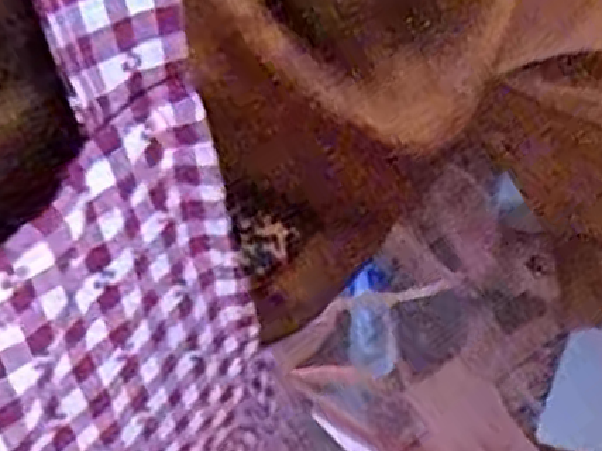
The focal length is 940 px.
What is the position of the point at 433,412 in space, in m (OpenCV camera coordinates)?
(0.183, 0.260, 1.284)

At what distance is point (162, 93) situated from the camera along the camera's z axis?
195mm

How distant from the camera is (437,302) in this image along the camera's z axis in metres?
1.382

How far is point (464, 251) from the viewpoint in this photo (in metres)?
1.414

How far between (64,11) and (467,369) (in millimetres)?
1205

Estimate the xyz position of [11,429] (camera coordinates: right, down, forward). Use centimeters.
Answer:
(-5.3, 3.9, 19.1)

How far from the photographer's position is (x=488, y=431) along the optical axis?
1256 mm

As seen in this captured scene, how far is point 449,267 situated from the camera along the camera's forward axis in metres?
1.414

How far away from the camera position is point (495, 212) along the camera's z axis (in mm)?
1407

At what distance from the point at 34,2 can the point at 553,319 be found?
1.224 meters

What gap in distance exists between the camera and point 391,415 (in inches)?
50.34

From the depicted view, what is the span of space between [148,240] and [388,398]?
3.682 ft

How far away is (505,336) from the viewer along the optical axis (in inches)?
52.78

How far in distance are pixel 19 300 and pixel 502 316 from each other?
1.236 metres

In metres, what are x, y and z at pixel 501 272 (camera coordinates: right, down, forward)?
(0.301, 0.070, 1.389)

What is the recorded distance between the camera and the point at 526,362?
51.61 inches

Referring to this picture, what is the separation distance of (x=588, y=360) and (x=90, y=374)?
1.165m

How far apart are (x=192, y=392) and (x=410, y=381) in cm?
109.9
